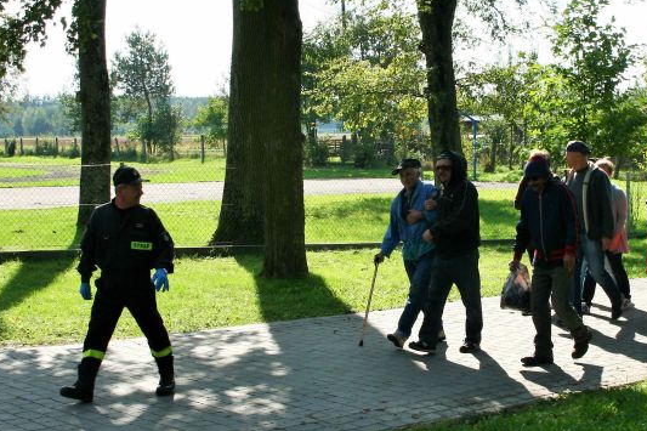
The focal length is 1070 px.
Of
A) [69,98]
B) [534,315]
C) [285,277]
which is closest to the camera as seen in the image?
[534,315]

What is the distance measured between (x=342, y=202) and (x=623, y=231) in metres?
16.5

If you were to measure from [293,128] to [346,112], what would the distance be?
1506cm

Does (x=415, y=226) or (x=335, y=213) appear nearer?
(x=415, y=226)

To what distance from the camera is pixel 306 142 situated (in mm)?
59532

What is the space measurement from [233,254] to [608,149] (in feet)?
22.3

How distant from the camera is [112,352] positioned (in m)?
10.0

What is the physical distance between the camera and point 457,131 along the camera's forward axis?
77.1 ft

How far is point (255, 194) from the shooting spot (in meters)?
18.2

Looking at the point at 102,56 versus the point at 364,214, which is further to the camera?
the point at 364,214

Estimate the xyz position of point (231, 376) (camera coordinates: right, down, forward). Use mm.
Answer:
(-758, 1336, 8916)

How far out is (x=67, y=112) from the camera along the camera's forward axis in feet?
257

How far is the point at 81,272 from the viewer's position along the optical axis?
830 centimetres

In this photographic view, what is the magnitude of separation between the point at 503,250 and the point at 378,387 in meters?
10.3

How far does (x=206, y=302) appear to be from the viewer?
41.6 ft

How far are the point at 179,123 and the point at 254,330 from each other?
58.9 m

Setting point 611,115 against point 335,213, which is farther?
point 335,213

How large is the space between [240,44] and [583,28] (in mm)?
5848

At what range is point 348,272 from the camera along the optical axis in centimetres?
1522

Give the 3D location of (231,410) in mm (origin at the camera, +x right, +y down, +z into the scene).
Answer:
(-663, 1415, 7791)

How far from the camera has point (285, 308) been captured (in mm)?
12276

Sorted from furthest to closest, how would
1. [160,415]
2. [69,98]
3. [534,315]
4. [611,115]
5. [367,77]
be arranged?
1. [69,98]
2. [367,77]
3. [611,115]
4. [534,315]
5. [160,415]

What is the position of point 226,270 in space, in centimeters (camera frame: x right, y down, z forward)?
(-137, 78, 1543)
